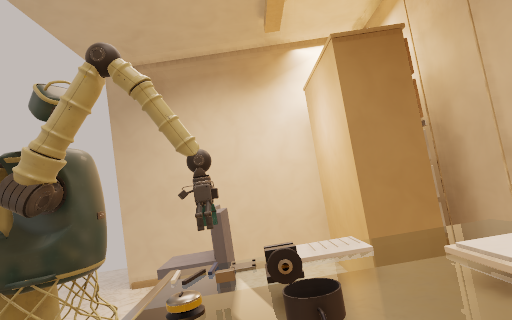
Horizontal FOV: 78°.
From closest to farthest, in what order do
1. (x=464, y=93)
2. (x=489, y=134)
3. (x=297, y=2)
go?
(x=489, y=134) → (x=464, y=93) → (x=297, y=2)

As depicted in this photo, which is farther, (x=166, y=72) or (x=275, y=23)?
(x=166, y=72)

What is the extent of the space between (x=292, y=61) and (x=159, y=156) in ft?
7.54

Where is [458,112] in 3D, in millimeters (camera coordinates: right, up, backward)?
(1772, 416, -2754)

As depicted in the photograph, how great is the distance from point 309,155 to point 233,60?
1724 mm

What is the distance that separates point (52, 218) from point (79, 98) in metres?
0.46

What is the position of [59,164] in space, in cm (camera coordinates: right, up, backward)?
(-65.4, -1.5, -104.7)

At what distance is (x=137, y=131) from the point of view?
4371 millimetres

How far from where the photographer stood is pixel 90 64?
1044 millimetres

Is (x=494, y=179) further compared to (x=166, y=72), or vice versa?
(x=166, y=72)

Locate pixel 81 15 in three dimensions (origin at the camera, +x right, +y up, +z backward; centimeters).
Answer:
(-175.0, 144.9, -315.7)

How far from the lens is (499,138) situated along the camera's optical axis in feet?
7.52

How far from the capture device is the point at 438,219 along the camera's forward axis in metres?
2.61

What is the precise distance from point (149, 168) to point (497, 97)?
3.86 m

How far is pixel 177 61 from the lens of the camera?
175.94 inches

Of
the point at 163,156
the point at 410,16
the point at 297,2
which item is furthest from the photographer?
the point at 163,156

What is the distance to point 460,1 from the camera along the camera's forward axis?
2.53 metres

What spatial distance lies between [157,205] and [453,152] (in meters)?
3.52

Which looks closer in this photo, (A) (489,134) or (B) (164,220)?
(A) (489,134)

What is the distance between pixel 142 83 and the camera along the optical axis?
1060mm

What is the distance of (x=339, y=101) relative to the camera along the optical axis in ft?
9.17

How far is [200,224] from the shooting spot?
1.01 metres

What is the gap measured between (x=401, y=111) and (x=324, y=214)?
6.551 feet
